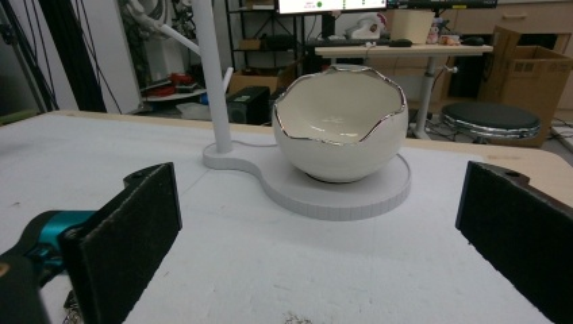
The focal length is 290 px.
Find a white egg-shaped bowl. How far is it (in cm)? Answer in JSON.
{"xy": [341, 110], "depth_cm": 34.3}
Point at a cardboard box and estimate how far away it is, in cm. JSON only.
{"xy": [527, 70], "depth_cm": 160.4}
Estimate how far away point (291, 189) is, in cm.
29.4
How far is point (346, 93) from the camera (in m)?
0.332
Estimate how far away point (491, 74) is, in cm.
190.9
